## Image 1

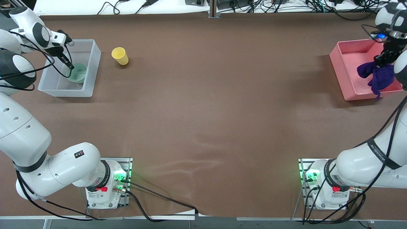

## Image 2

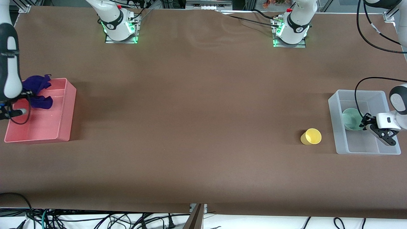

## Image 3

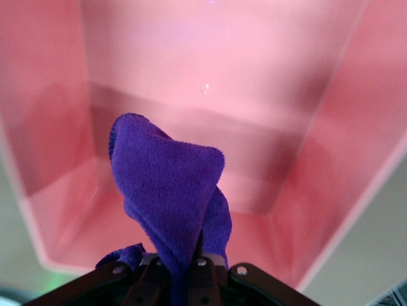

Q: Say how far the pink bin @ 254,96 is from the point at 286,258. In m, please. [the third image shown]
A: Approximately 0.174 metres
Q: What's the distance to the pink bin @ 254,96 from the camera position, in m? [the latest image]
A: Approximately 0.232 metres
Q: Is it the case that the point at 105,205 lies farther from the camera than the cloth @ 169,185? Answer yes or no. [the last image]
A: Yes
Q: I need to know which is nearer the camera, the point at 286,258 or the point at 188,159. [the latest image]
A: The point at 188,159
